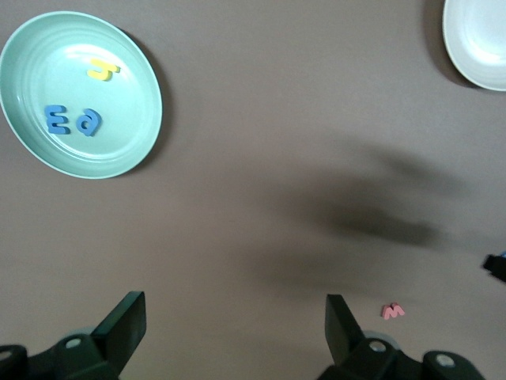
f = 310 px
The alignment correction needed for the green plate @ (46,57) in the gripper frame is 0.252 m to the left and 0.212 m up.
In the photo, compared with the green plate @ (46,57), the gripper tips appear lower.
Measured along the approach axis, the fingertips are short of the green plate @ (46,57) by 0.235 m.
